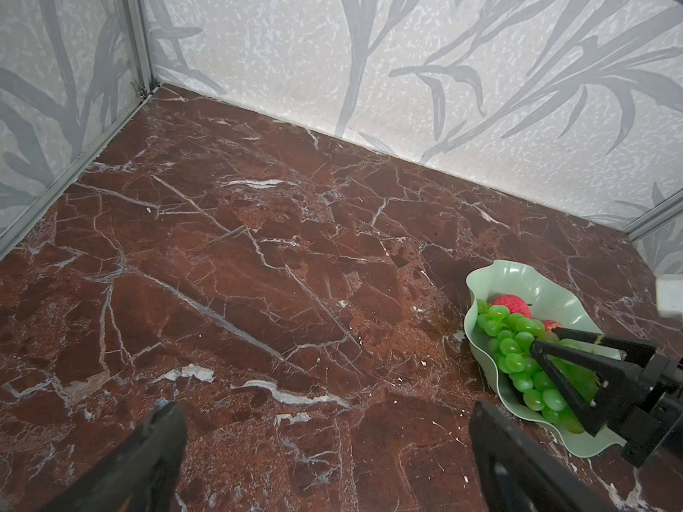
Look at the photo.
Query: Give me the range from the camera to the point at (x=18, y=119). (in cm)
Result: Roughly 32.7 cm from the viewpoint.
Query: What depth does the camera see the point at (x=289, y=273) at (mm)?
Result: It's roughly 380 mm from the lens.
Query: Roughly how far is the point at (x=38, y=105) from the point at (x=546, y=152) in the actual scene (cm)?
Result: About 89.7 cm.
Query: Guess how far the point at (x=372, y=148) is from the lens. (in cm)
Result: The depth is 65.2 cm.
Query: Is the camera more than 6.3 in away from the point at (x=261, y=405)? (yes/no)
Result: Yes
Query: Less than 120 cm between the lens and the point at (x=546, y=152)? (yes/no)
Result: Yes
